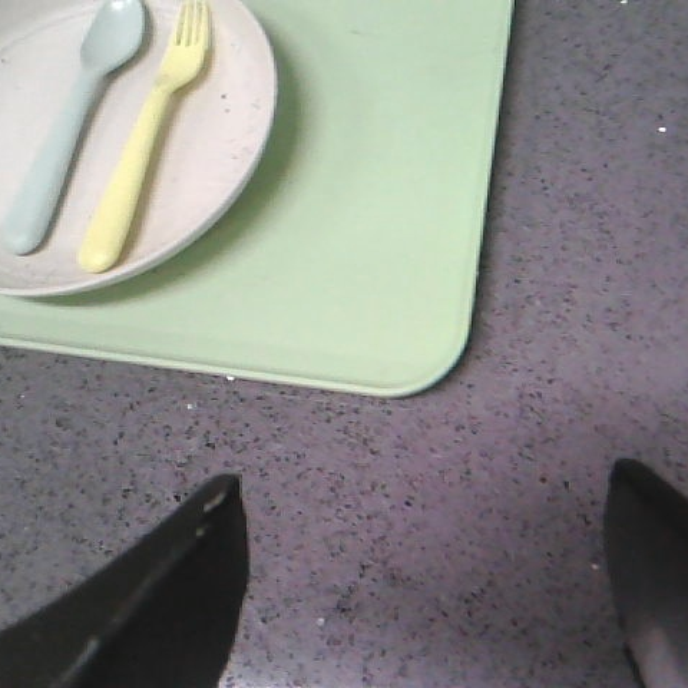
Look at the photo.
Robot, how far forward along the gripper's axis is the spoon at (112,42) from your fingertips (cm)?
~30.7 cm
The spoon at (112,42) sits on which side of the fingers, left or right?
left
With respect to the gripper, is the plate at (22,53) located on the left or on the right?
left
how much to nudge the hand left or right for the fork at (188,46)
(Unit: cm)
13.0 cm to the left
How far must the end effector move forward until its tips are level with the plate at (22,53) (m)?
~0.315 m
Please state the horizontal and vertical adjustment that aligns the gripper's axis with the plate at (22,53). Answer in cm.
22.3 cm to the left, 7.4 cm up
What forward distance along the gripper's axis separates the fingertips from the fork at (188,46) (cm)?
~31.0 cm
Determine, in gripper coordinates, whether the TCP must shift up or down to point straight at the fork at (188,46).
up
